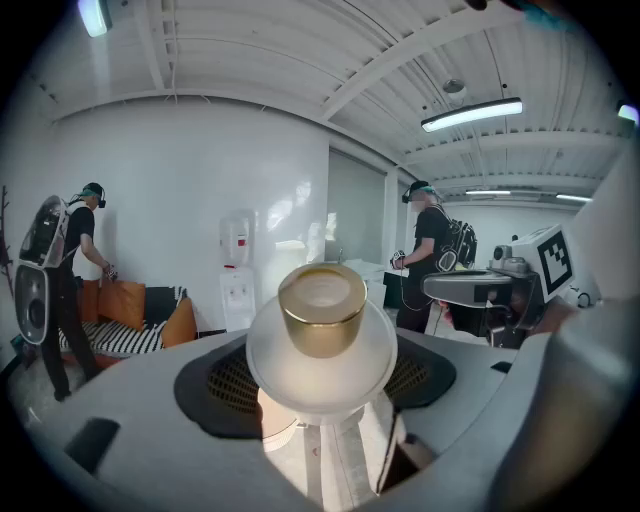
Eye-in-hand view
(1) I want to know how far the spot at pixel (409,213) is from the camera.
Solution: 347cm
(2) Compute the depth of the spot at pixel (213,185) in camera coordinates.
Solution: 127cm
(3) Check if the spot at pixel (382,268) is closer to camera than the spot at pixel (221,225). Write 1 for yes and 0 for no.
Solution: 0
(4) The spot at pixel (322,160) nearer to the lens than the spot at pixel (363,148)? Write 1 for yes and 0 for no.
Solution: 1
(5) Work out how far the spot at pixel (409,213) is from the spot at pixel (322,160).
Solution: 278cm
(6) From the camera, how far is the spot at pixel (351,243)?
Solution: 249cm
